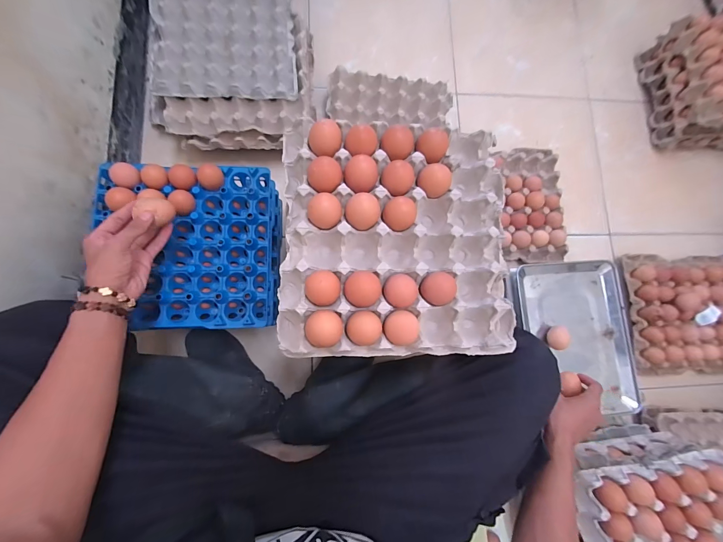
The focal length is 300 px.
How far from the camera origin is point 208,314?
1.724 feet

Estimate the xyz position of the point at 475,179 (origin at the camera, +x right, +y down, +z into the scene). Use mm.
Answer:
(157, -126, 421)

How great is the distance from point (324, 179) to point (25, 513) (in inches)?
15.41

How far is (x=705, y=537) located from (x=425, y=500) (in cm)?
50.7

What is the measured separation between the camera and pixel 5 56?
1.356 feet

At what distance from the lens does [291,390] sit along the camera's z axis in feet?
2.290

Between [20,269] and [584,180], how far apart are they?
124.3cm

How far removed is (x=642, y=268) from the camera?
765mm

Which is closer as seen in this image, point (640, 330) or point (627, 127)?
point (640, 330)

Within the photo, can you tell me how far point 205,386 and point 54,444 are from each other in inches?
8.70

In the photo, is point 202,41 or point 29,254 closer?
point 29,254

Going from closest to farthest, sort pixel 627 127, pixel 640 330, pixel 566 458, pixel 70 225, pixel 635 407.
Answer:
pixel 566 458, pixel 70 225, pixel 635 407, pixel 640 330, pixel 627 127

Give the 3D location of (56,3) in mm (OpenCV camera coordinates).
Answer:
(-499, -436, 497)

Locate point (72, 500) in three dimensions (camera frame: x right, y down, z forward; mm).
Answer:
(-244, 194, 256)

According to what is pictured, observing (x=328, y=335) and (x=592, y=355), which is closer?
(x=328, y=335)

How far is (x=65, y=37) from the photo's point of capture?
0.516 meters

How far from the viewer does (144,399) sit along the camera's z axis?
1.271 ft

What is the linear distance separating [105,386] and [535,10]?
1.363m

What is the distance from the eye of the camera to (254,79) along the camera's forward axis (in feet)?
2.139

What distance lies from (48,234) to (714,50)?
4.994 ft

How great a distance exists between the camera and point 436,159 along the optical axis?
0.404 meters

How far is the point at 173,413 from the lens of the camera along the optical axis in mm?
404

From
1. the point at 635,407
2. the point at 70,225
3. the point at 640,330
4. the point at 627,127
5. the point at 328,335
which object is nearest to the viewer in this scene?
the point at 328,335
